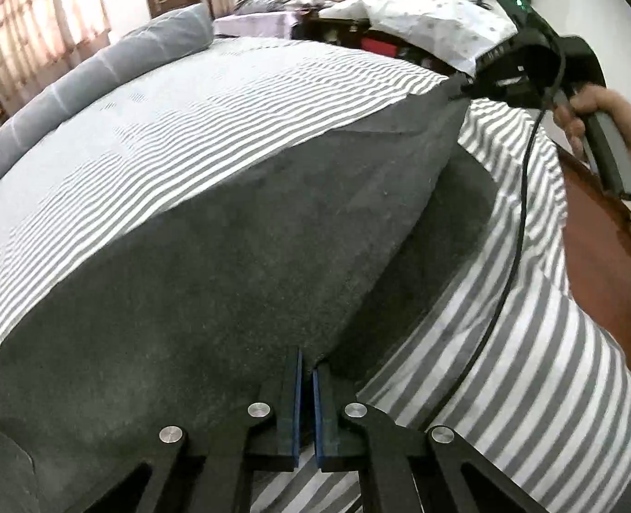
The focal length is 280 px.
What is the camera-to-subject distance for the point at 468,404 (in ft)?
0.426

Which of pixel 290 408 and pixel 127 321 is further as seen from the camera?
pixel 127 321

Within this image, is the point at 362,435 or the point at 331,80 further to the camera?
the point at 331,80

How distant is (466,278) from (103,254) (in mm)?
251

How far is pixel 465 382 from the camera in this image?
14.0 centimetres

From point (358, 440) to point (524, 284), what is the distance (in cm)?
20.7

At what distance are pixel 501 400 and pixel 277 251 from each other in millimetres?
159

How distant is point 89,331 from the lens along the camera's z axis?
0.361 ft

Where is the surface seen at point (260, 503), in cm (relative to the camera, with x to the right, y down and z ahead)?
(-2.9, 13.6, 11.0)

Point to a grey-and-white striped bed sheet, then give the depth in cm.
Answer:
[211,121], 34.6 cm

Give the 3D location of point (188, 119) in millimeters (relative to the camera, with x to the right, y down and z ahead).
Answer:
(-187, -211, 361)

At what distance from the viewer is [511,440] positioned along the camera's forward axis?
11.2 centimetres

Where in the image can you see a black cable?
[523,227]

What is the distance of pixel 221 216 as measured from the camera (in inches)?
5.67

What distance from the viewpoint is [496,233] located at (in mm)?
225

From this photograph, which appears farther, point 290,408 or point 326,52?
point 326,52

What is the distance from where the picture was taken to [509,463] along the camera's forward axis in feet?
0.339

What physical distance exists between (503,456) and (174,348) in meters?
0.191

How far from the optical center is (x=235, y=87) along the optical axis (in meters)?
0.437
